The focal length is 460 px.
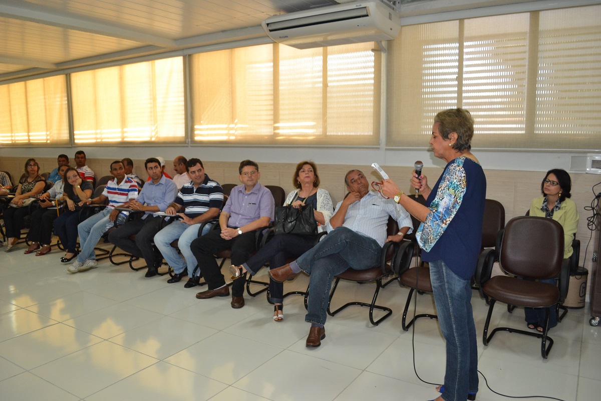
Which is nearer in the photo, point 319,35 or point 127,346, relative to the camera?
point 127,346

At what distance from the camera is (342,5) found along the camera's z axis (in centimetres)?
430

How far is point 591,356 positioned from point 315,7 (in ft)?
13.2

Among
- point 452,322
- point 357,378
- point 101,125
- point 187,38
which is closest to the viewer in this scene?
point 452,322

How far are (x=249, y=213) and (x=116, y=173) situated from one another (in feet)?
8.18

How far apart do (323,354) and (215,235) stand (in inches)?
68.2

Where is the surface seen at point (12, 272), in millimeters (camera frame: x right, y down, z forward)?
(-3405, 855, 5398)

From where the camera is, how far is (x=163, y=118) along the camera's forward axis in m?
7.18

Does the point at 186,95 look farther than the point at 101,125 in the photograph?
No

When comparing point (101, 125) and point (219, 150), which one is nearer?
point (219, 150)

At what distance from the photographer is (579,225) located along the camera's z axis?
4152mm

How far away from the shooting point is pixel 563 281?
3268 mm

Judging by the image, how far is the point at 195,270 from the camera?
4.82m

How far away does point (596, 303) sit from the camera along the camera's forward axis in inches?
146

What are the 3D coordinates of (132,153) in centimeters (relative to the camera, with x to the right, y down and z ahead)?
(-280, -78, 764)

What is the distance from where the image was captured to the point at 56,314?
406 centimetres

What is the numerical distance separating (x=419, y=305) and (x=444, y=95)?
2139 mm

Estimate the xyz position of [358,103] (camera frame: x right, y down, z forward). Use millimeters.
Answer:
(672, -1123, 5266)

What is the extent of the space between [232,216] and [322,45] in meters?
2.16

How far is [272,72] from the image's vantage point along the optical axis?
5.91 m

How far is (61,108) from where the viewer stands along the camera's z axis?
884 centimetres

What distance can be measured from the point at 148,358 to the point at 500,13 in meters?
4.31

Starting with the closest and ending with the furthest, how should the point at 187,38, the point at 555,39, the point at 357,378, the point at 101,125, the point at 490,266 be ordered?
the point at 357,378 < the point at 490,266 < the point at 555,39 < the point at 187,38 < the point at 101,125
